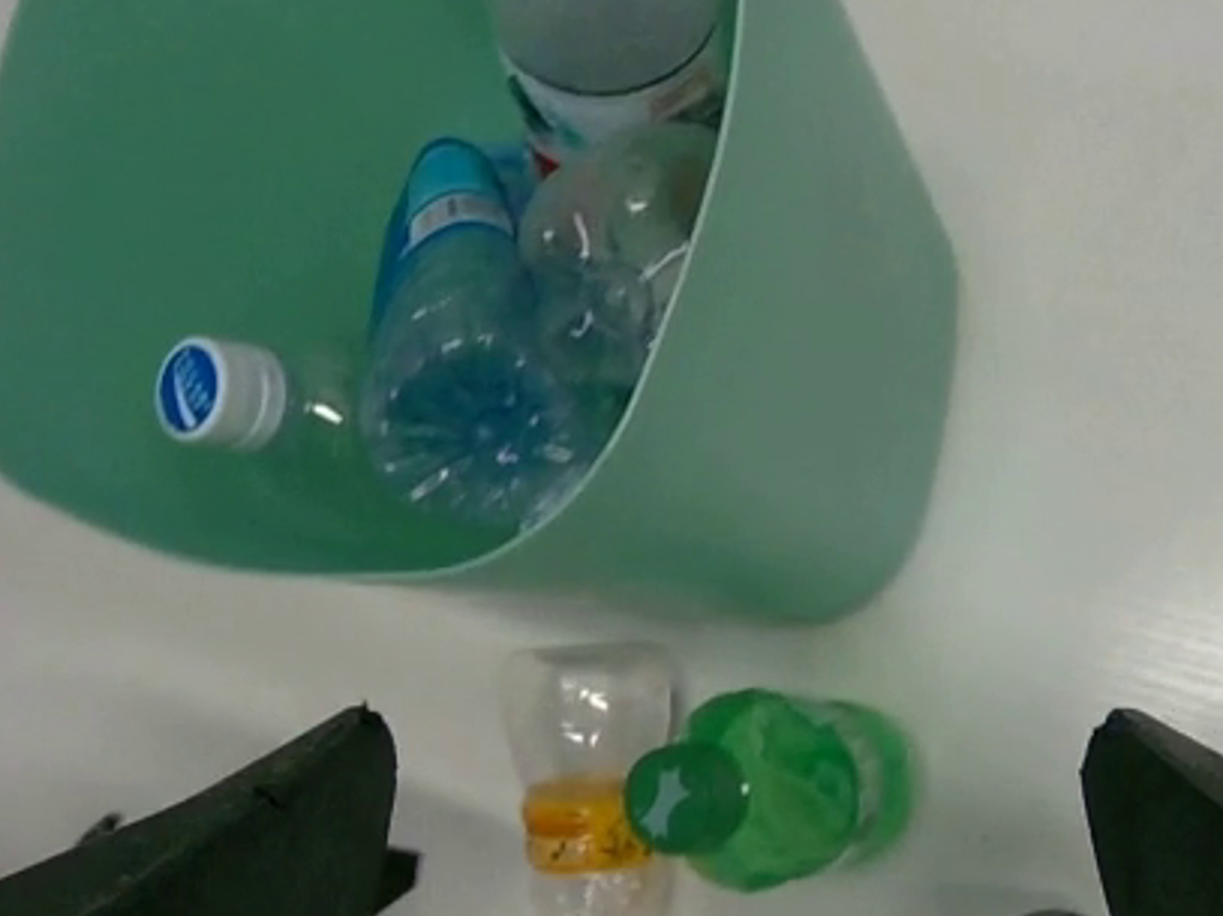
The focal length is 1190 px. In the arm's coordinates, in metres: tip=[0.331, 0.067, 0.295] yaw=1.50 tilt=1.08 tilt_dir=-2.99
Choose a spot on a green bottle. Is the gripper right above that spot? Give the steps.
Green bottle: at (776, 785)
Going straight down, the gripper lands at: (1077, 752)
Gap right in the image: about -0.070 m
Gap up in the image: about -0.009 m
Image right, in the arm's axes = (cos(yaw), sin(yaw)) = (cos(1.50), sin(1.50)) = (0.071, 0.997)
Image up, in the arm's axes = (-sin(yaw), cos(yaw)) = (-0.997, 0.071)
Move = gap right * image right + gap up * image up = -0.070 * (0.071, 0.997) + (-0.009) * (-0.997, 0.071) = (0.004, -0.070) m
Target = tip + move = (0.331, 0.067) + (0.004, -0.070) = (0.335, -0.003) m
Distance to move = sqrt(0.004^2 + (-0.070)^2) = 0.070 m
Lined up (within 0.02 m)? 0.070 >= 0.02, so no
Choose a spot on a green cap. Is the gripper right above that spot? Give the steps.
Green cap: at (689, 797)
Going straight down, the gripper lands at: (1077, 752)
Gap right in the image: about -0.080 m
Gap up in the image: about -0.012 m
Image right, in the arm's axes = (cos(yaw), sin(yaw)) = (cos(1.50), sin(1.50)) = (0.071, 0.997)
Image up, in the arm's axes = (-sin(yaw), cos(yaw)) = (-0.997, 0.071)
Move = gap right * image right + gap up * image up = -0.080 * (0.071, 0.997) + (-0.012) * (-0.997, 0.071) = (0.006, -0.081) m
Target = tip + move = (0.331, 0.067) + (0.006, -0.081) = (0.337, -0.014) m
Distance to move = sqrt(0.006^2 + (-0.081)^2) = 0.081 m
Lined up (within 0.02 m)? 0.081 >= 0.02, so no
